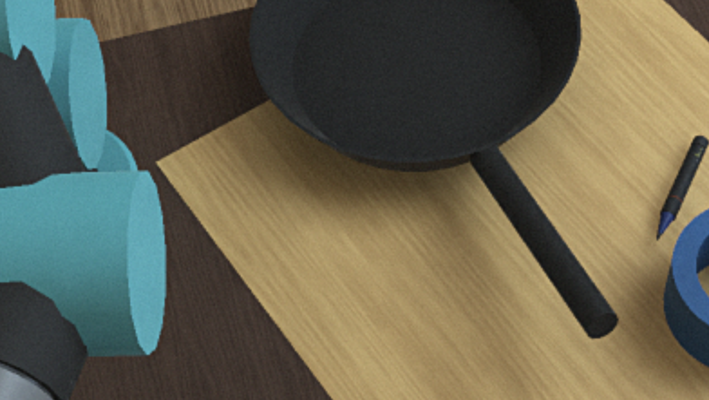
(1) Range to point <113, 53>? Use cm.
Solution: 110.5 centimeters
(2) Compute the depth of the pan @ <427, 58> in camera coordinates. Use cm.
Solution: 107.7 centimeters
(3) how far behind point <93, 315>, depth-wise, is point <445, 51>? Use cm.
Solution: 38.0 centimeters
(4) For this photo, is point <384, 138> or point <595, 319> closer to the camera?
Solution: point <595, 319>
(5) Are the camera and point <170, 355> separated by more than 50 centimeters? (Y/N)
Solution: Y
